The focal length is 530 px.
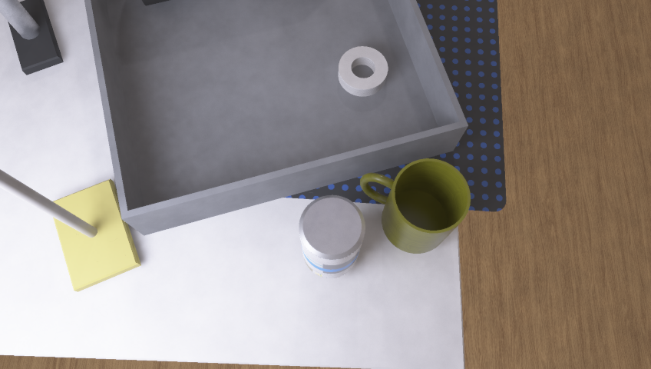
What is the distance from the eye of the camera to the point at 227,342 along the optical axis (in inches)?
23.58

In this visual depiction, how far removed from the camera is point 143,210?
0.571 metres

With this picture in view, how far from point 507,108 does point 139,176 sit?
1303 mm

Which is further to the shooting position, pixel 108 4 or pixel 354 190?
pixel 108 4

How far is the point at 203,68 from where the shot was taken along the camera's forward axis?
0.711m

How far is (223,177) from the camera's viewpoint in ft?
2.167

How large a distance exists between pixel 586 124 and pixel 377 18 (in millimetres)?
1169

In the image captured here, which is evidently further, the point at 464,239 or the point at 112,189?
the point at 464,239

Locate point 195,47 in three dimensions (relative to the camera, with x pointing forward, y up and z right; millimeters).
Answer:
(722, 188, -178)

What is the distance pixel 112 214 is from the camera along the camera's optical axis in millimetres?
632

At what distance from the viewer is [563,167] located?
1.594 metres

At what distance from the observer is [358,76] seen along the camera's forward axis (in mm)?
709

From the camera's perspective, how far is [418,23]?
656 millimetres

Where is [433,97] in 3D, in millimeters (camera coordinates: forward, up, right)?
(673, 111, 138)

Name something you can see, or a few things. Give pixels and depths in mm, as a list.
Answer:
- can (331, 235): 515 mm
- mug (421, 204): 650 mm

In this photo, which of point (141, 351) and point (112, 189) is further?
point (112, 189)

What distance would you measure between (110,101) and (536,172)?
131.5 centimetres

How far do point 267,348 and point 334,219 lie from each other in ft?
0.607
